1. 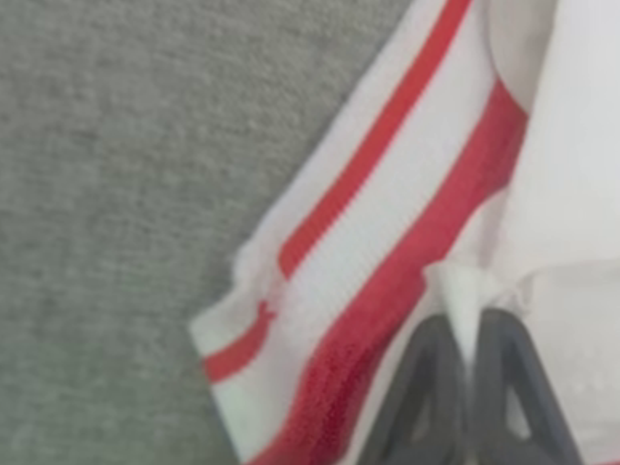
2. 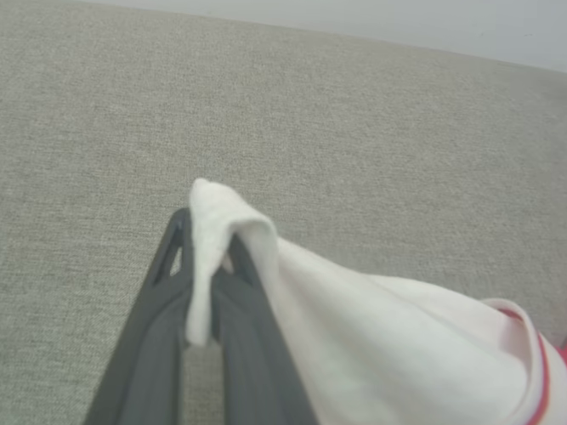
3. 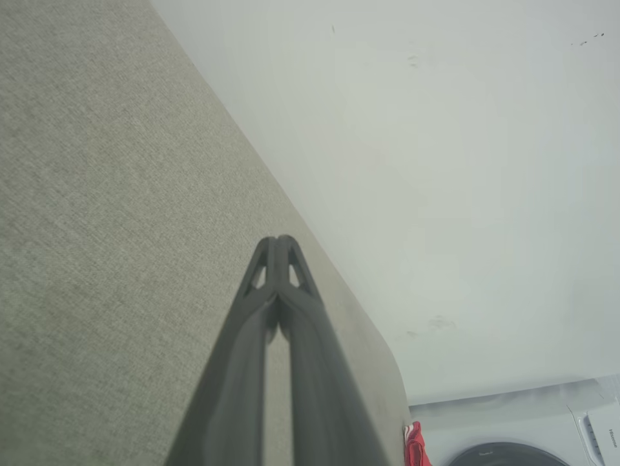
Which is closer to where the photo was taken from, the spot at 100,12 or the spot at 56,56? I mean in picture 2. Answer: the spot at 56,56
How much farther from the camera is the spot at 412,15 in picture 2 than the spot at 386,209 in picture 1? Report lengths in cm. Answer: 48.4cm
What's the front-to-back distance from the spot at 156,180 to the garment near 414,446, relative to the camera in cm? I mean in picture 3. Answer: 31.4cm
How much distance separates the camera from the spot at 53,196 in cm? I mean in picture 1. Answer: 11.4cm
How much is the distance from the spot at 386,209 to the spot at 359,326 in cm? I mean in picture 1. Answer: 1.8cm
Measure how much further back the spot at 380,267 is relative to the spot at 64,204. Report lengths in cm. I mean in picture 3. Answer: 65.2cm
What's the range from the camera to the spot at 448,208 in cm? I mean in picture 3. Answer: 69.9cm
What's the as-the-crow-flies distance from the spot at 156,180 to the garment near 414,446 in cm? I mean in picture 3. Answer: 58.4cm
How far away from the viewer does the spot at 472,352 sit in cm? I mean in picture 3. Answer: 104.4cm
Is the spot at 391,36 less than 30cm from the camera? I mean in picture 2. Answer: no
